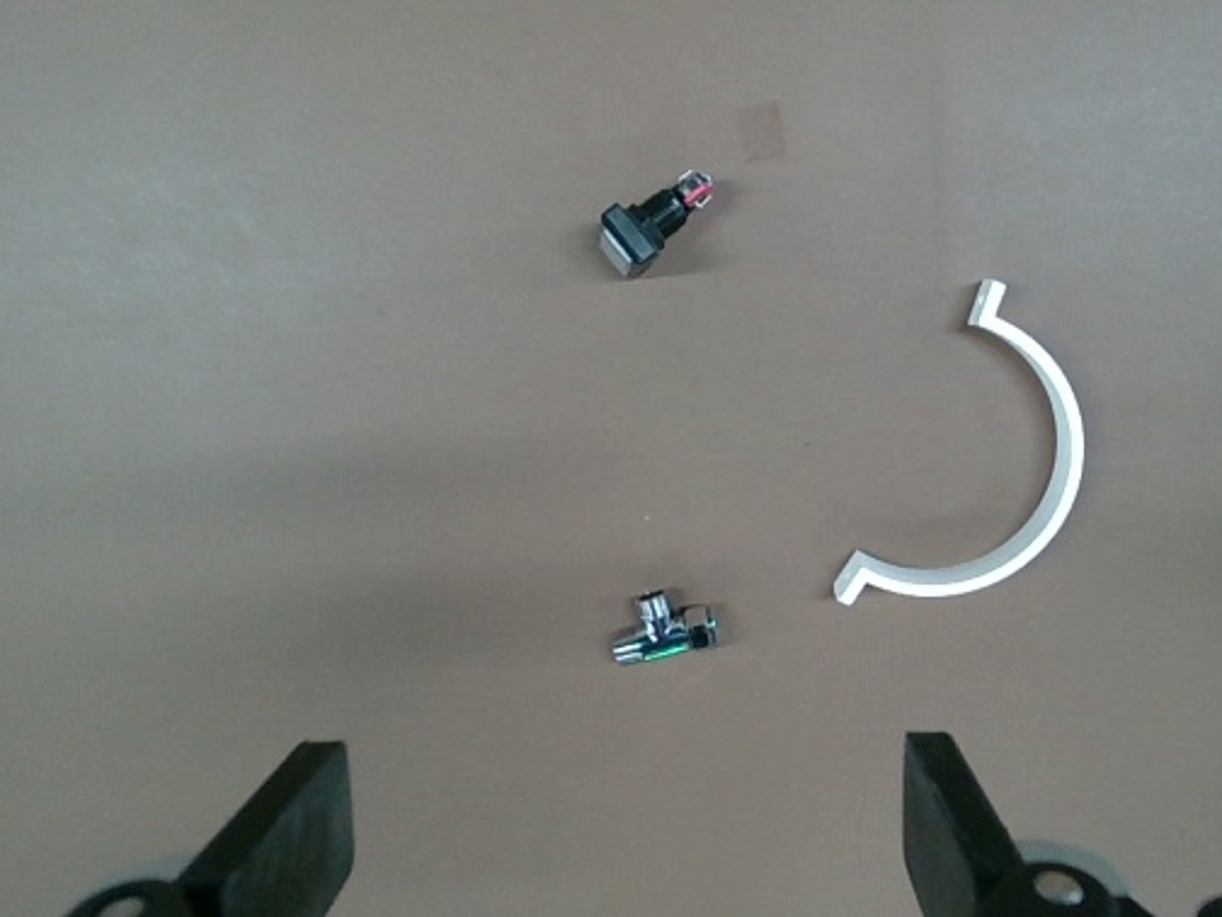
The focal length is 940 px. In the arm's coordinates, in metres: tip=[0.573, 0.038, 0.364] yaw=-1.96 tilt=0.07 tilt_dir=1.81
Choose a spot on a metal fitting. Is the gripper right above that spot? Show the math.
Metal fitting: at (687, 629)
Where the gripper would land: (709, 428)
Offset right in the picture ≈ -0.015 m
Offset up in the picture ≈ -0.114 m
Picture right, in the arm's axes = (cos(yaw), sin(yaw)) = (cos(-1.96), sin(-1.96)) = (-0.379, -0.925)
Picture up, in the arm's axes = (-sin(yaw), cos(yaw)) = (0.925, -0.379)
Move = offset right × picture right + offset up × picture up = -0.015 × (-0.379, -0.925) + (-0.114) × (0.925, -0.379) = (-0.100, 0.057) m
New position = tip + move = (0.573, 0.038) + (-0.100, 0.057) = (0.473, 0.095) m
Distance to move = √((-0.100)² + 0.057²) = 0.115 m
Lined up (within 0.02 m)? 0.115 ≥ 0.02, so no
